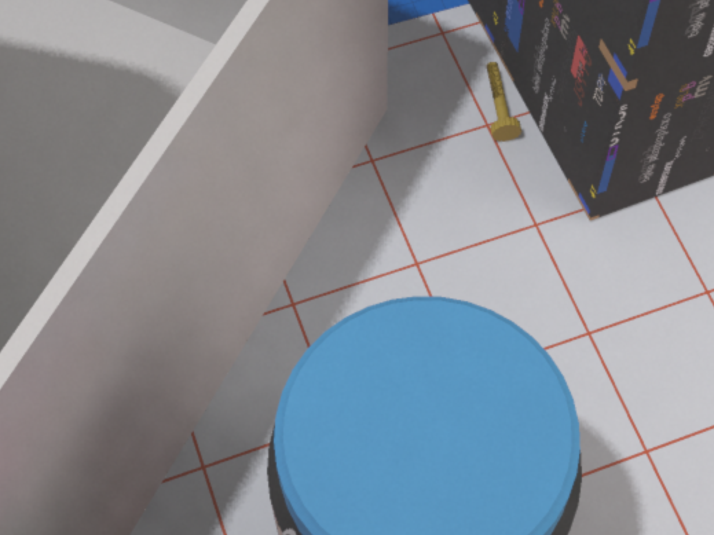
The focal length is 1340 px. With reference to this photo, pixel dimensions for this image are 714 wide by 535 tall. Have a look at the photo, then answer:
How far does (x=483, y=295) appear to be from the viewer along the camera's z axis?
1.311 ft

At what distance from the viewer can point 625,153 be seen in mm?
380

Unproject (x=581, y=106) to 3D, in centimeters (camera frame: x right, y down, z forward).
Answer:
(6.5, -4.6, 38.4)

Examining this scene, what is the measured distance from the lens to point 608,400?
38.3cm

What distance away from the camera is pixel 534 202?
0.414 meters

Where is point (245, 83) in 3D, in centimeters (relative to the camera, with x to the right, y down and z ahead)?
(-2.5, -4.2, 30.8)

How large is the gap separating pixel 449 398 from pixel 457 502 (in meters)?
0.023

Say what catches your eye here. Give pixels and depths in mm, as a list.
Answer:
- bolt (504, 123): 417 mm
- jar (424, 451): 274 mm

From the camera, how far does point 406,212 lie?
0.413 metres

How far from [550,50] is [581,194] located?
1.83 inches

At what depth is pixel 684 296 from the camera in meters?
0.398

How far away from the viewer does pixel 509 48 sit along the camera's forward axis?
42.6 centimetres

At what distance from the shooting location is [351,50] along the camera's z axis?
371 millimetres

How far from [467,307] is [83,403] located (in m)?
0.087

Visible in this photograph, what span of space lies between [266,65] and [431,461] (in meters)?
0.103
